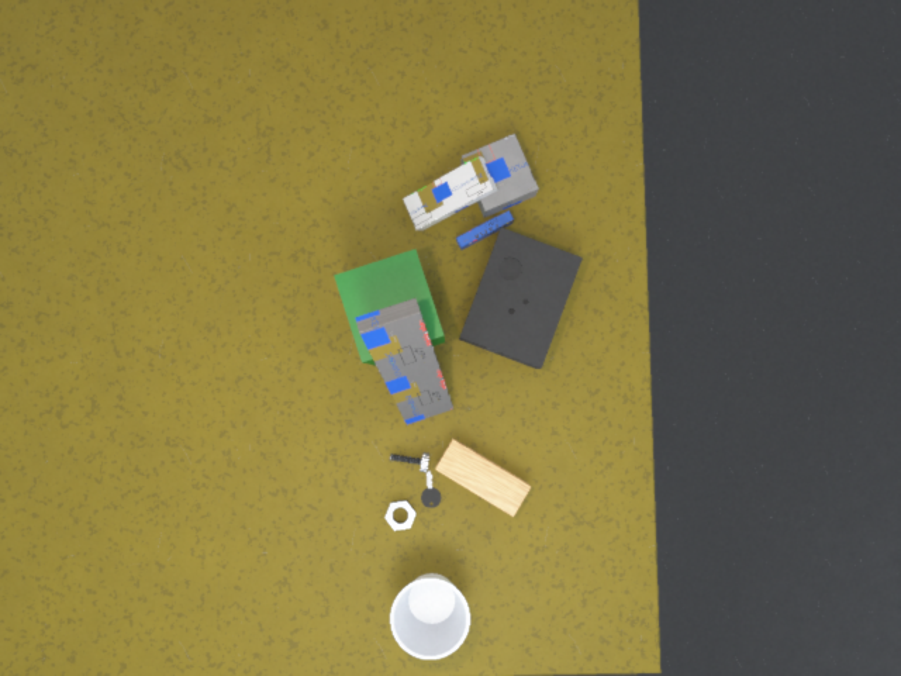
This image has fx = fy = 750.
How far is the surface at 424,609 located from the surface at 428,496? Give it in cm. 13.5 cm
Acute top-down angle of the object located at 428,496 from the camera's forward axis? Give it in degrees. 24°
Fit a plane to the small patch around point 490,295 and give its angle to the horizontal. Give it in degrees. 0°
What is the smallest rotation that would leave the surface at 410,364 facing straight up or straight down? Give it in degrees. 64°
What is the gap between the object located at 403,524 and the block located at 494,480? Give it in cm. 5.3 cm
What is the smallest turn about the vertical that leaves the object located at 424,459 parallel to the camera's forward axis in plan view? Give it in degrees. 80°
